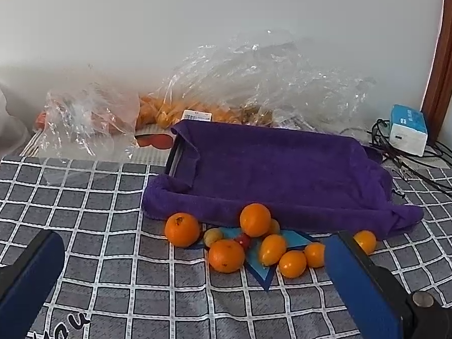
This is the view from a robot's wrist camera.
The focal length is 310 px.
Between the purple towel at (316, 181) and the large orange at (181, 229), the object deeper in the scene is the purple towel.
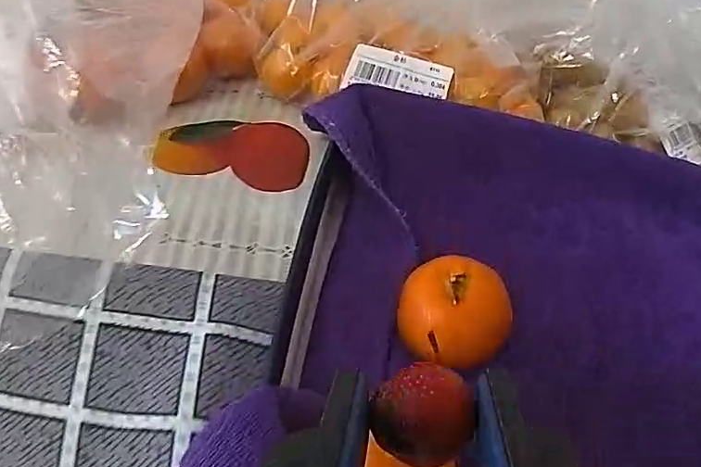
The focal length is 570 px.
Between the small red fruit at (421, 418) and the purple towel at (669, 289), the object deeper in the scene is the purple towel.
